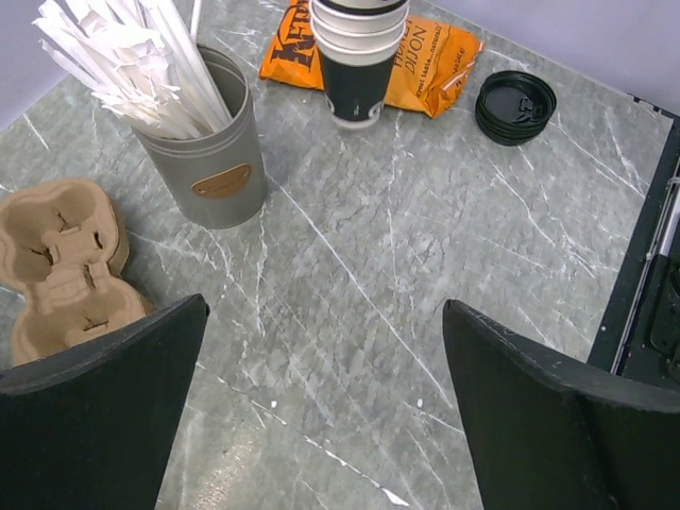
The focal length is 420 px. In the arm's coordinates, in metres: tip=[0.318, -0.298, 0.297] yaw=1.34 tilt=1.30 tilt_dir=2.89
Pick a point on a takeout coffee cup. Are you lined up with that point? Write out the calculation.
Takeout coffee cup: pixel (355, 73)
Where the gripper would land if lowered straight down: (316, 393)
Error right in the picture ~ 0.027 m
Error up in the picture ~ 0.281 m
Picture right, in the arm's axes = (cos(yaw), sin(yaw)) = (cos(1.34), sin(1.34)) = (0.229, 0.973)
Picture up, in the arm's axes = (-sin(yaw), cos(yaw)) = (-0.973, 0.229)
Move = error right * picture right + error up * picture up = 0.027 * (0.229, 0.973) + 0.281 * (-0.973, 0.229) = (-0.267, 0.091) m
Target = tip + move = (0.318, -0.298) + (-0.267, 0.091) = (0.051, -0.207) m
Length of the move = sqrt((-0.267)**2 + 0.091**2) = 0.282 m
Lined up (within 0.02 m)? 0.282 >= 0.02, so no
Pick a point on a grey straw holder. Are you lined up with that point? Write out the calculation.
Grey straw holder: pixel (214, 172)
Where the gripper would land if lowered straight down: (316, 393)
Error right in the picture ~ -0.097 m
Error up in the picture ~ 0.170 m
Picture right, in the arm's axes = (cos(yaw), sin(yaw)) = (cos(1.34), sin(1.34)) = (0.229, 0.973)
Picture up, in the arm's axes = (-sin(yaw), cos(yaw)) = (-0.973, 0.229)
Move = error right * picture right + error up * picture up = -0.097 * (0.229, 0.973) + 0.170 * (-0.973, 0.229) = (-0.188, -0.055) m
Target = tip + move = (0.318, -0.298) + (-0.188, -0.055) = (0.130, -0.353) m
Length of the move = sqrt((-0.188)**2 + (-0.055)**2) = 0.196 m
Lined up (within 0.02 m)? 0.196 >= 0.02, so no
